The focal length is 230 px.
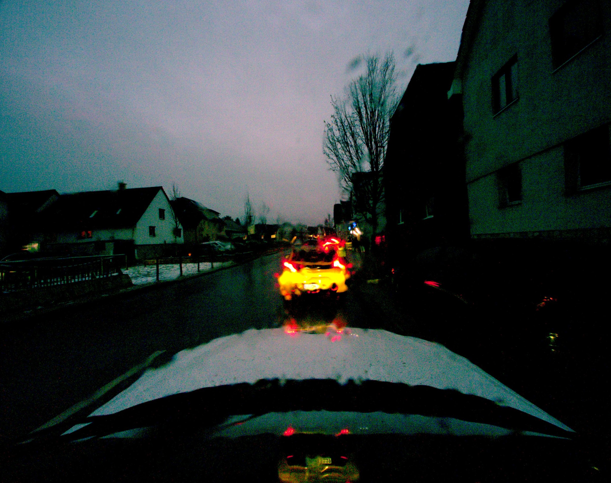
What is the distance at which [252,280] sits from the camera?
9072 mm

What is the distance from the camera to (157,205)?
30151 millimetres

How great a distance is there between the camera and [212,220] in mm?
50192

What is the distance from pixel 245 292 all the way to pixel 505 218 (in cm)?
815

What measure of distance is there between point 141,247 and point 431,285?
1263 inches

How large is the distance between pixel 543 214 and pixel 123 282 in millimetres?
12203

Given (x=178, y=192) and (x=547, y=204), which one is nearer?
(x=547, y=204)

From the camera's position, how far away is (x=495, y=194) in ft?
23.7

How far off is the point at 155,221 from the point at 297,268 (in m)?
31.0

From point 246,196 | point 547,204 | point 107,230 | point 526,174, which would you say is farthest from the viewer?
point 107,230

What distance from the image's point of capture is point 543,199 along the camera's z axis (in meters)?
5.67

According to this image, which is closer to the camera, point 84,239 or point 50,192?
point 84,239

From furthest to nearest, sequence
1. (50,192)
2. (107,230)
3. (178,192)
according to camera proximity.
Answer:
(50,192) → (107,230) → (178,192)

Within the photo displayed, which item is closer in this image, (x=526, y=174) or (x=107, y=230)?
(x=526, y=174)

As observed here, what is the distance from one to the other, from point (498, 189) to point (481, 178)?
837mm

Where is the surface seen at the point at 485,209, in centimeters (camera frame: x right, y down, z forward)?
(592, -103, 771)

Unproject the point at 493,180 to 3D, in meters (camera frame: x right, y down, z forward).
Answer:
(5.85, -1.88, 7.31)

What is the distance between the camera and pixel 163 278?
10.0 meters

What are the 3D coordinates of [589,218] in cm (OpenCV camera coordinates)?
(573, -43, 468)

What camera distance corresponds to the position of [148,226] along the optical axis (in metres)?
28.5

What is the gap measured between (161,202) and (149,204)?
7.10ft

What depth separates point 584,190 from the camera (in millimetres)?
4761

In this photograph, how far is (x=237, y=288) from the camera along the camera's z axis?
7.72 meters
